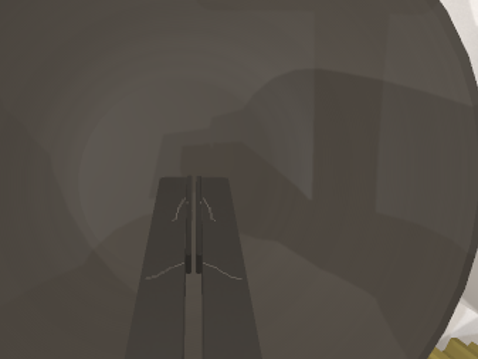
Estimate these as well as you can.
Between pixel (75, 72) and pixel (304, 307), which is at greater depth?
pixel (304, 307)
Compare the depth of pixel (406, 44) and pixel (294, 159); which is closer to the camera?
pixel (406, 44)
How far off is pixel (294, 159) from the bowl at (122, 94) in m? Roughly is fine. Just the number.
0.06
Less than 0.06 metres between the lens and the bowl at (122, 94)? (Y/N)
N
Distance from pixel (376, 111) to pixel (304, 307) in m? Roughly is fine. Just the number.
0.07
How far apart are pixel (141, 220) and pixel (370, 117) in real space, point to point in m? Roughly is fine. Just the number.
0.08
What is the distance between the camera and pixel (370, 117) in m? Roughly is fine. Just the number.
0.14
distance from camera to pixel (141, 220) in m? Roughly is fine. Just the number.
0.14
